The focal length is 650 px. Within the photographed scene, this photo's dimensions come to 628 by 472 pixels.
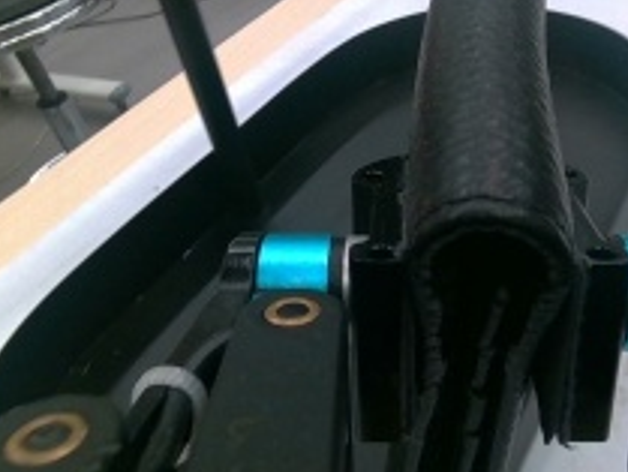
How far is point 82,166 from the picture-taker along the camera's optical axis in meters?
0.374

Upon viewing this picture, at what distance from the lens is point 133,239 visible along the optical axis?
0.247 meters

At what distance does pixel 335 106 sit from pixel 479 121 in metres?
0.251

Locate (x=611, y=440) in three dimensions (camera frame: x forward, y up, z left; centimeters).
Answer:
(17.5, -5.8, -8.3)

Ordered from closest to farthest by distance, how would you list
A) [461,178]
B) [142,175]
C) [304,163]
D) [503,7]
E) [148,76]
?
[461,178] → [503,7] → [304,163] → [142,175] → [148,76]

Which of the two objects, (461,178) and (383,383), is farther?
(383,383)

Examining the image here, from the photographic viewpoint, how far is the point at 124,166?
1.186 feet

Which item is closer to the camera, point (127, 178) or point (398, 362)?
point (398, 362)

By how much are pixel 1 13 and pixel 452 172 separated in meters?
0.974

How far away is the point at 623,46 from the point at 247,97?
19.5 cm

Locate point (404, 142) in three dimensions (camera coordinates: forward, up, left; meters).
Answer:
(0.293, 0.042, -0.042)

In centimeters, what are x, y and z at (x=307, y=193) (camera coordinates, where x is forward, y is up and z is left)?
(28.3, 1.8, 0.2)

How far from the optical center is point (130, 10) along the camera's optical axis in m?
2.219

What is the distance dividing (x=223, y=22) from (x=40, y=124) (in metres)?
0.602

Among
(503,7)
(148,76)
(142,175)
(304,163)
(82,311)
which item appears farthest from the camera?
(148,76)

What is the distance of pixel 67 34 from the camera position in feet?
7.154

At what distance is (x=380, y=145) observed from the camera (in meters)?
0.295

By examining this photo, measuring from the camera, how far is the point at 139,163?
361 millimetres

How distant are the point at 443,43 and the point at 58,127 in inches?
45.30

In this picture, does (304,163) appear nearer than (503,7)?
No

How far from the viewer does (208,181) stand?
265 millimetres

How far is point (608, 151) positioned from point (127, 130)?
0.266m

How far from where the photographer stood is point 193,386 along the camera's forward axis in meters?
0.074
